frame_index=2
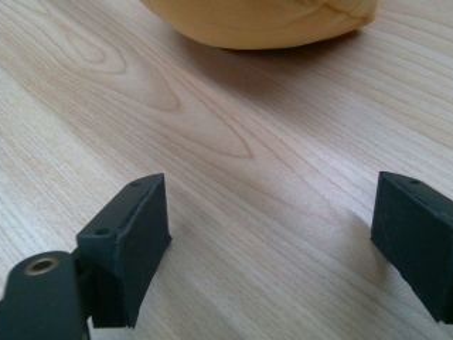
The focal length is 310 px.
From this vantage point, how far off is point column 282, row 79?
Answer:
14.2 cm from the camera.
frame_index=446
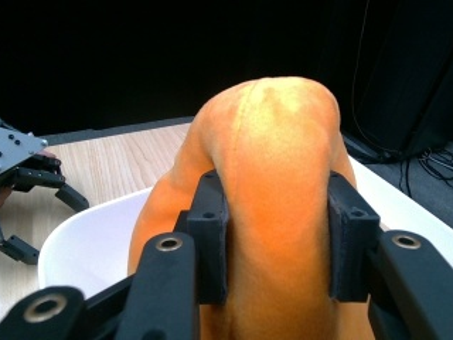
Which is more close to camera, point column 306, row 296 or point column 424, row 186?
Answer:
Point column 306, row 296 is nearer the lens.
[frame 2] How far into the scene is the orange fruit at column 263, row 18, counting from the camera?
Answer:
Depth: 11.7 cm.
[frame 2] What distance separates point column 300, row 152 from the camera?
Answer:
The depth is 12.2 cm.
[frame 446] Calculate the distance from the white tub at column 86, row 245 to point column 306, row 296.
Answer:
Best guess: 18.2 cm.
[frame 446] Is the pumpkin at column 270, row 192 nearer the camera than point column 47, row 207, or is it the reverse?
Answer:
The pumpkin at column 270, row 192, by the look of it.
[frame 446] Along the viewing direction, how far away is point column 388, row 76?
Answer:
It's about 141.8 cm away.
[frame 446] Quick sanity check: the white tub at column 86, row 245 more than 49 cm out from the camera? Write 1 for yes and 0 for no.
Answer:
0
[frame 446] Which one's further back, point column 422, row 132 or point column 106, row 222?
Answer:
It's point column 422, row 132.
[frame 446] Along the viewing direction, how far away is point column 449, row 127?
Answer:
Its depth is about 163.5 cm.
